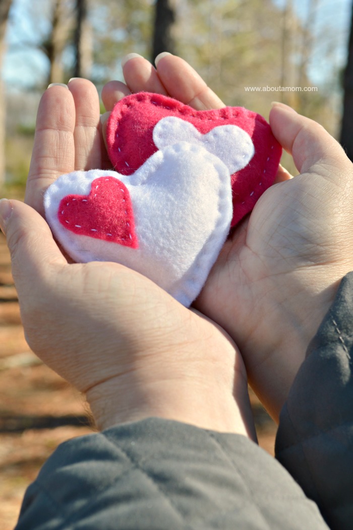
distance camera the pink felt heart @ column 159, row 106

About 35.8 cm.

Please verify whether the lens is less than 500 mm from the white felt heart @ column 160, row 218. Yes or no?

Yes

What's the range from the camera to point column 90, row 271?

It's 28.4 cm away.

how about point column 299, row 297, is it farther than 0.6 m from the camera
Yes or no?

No

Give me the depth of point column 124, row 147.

Approximately 34.8 cm.

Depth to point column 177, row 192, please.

It's 32.3 cm away.

